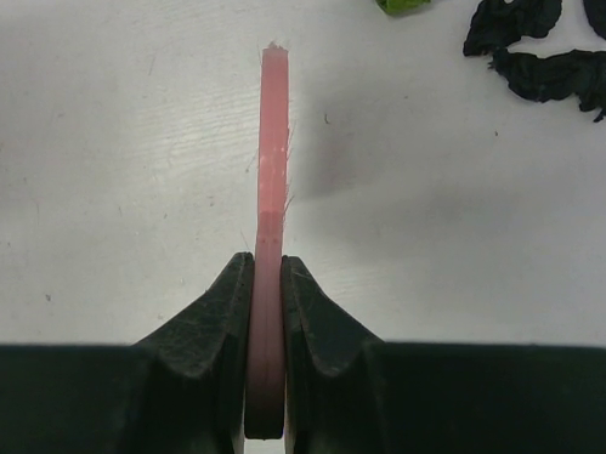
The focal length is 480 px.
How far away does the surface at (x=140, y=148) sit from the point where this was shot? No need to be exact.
34 centimeters
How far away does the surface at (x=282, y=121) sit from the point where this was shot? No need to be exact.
16 centimeters
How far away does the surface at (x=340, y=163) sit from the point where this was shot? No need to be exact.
33 centimeters
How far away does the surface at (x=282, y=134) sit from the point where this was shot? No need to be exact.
16 centimeters
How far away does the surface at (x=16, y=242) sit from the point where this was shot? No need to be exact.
36 centimeters
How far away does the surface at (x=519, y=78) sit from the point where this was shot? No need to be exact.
29 centimeters
